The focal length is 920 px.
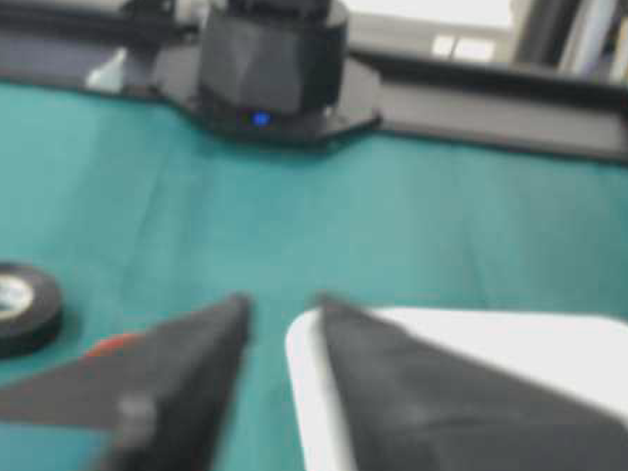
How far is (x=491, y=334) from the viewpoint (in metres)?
0.551

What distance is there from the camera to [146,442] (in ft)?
0.330

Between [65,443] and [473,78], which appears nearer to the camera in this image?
[65,443]

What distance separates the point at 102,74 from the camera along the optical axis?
0.818 meters

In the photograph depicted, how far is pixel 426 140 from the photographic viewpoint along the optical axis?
0.837 metres

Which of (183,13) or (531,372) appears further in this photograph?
(183,13)

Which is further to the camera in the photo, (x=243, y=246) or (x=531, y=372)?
(x=243, y=246)

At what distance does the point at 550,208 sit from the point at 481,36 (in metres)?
0.545

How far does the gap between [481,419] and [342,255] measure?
1.862 ft

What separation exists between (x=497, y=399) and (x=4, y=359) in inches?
18.27

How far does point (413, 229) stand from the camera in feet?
2.310

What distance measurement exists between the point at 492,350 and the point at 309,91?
0.329 m

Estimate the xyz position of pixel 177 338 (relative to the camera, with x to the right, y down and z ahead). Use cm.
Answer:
(-1.8, 1.4, 12.1)

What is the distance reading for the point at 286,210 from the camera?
70.0 centimetres

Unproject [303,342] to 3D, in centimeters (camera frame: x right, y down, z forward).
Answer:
(-0.6, 6.1, 52.1)

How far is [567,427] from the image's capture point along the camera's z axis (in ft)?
0.289

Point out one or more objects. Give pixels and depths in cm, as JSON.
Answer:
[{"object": "case", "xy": [559, 348], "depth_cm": 55.6}]

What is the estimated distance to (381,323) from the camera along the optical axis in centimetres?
13.0
